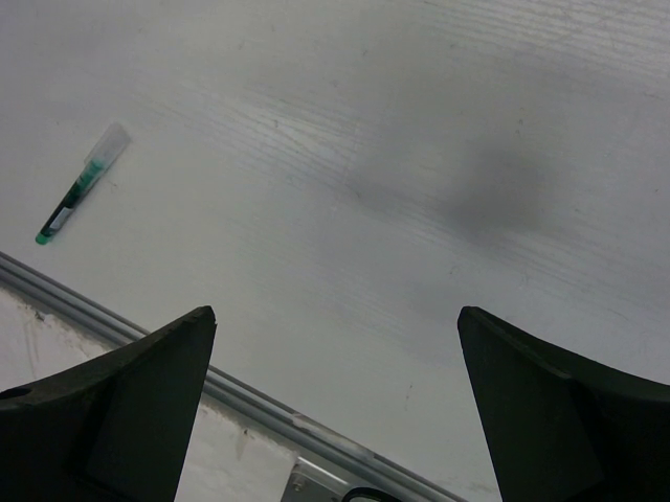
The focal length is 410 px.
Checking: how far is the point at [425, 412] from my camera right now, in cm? 26.3cm
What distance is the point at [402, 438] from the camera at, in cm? 27.9cm
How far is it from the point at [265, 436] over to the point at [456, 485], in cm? 14.6cm
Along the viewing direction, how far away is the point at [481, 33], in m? 0.172m
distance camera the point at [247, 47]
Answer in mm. 210mm
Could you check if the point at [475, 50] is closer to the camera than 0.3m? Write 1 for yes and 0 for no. 1
